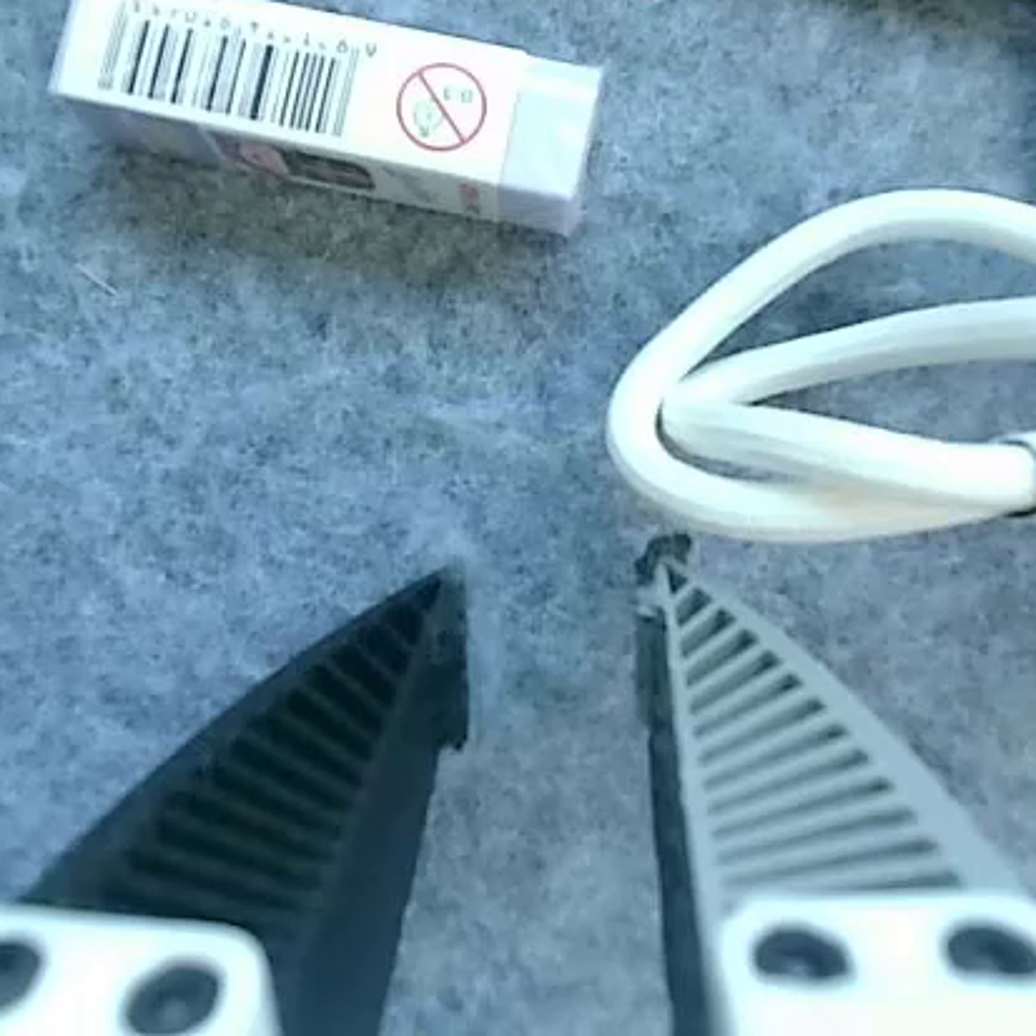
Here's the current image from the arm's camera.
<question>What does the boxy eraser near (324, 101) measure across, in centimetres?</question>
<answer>1.9 cm</answer>
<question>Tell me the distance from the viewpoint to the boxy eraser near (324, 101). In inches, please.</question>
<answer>4.8 in</answer>
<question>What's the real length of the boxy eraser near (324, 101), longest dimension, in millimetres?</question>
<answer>59 mm</answer>
